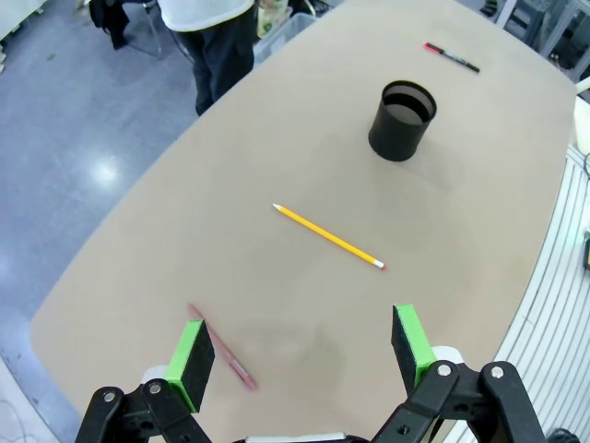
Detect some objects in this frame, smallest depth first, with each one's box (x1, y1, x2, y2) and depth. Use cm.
- pink pen: [187, 303, 257, 390], 40.4 cm
- yellow pencil: [273, 204, 386, 270], 48.2 cm
- black cylindrical cup: [369, 80, 437, 162], 48.2 cm
- clear plastic bin: [254, 13, 318, 65], 170.7 cm

